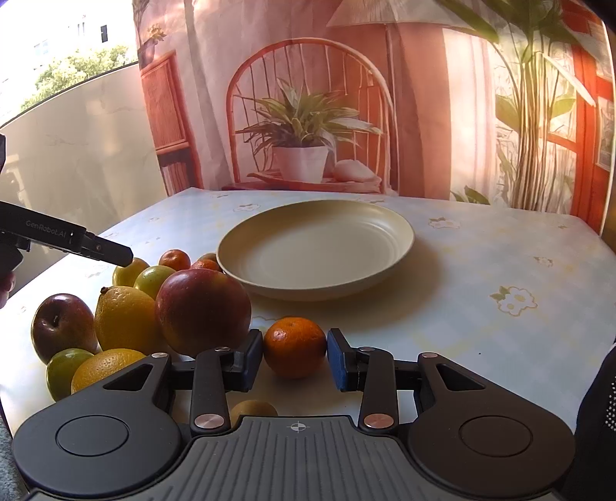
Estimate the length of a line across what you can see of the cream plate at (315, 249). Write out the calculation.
True size ≈ 18.3 cm
Edges: (217, 257), (412, 243)
Size in pixels = sqrt((412 - 217)^2 + (257 - 243)^2) = 196 px
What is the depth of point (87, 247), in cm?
18.5
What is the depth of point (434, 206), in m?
0.39
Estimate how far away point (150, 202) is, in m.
1.04
